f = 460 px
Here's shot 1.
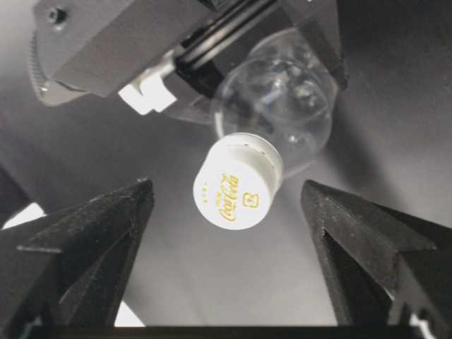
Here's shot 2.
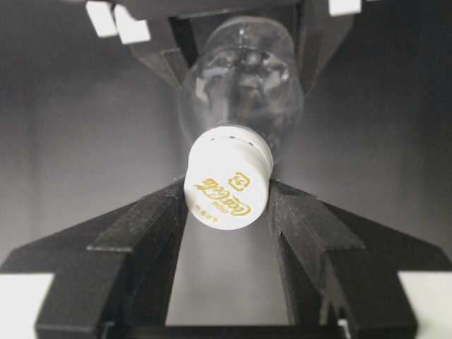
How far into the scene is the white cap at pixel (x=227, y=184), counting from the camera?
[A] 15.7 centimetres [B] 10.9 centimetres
A

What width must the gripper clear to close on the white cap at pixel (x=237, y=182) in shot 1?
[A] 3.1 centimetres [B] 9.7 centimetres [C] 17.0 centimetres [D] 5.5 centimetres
A

